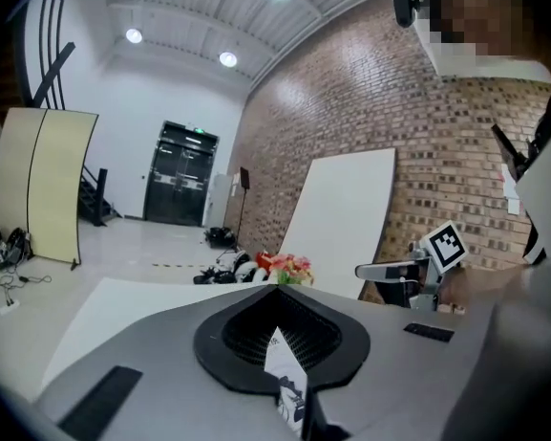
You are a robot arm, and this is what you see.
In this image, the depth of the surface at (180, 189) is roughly 415 cm.
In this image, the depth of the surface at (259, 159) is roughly 283 cm.
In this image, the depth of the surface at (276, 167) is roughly 227 cm.
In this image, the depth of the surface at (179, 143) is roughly 380 cm.
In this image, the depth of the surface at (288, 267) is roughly 49 cm.
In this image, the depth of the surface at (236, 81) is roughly 417 cm.
